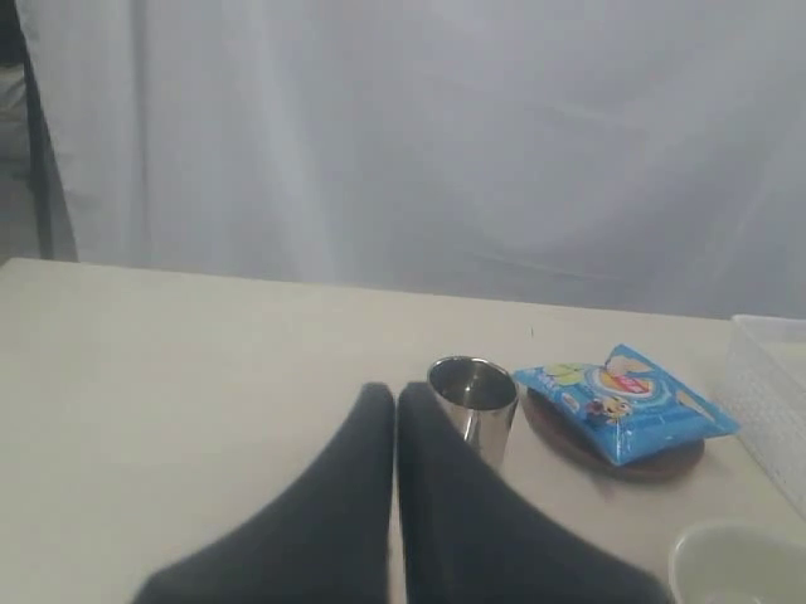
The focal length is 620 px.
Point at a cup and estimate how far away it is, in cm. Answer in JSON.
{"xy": [475, 394], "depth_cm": 48.3}
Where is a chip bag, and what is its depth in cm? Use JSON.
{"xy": [624, 403], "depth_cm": 50.6}
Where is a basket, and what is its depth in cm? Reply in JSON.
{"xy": [775, 379], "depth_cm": 53.3}
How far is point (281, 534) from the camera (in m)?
0.06
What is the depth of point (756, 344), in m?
0.56
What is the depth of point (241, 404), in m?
0.53
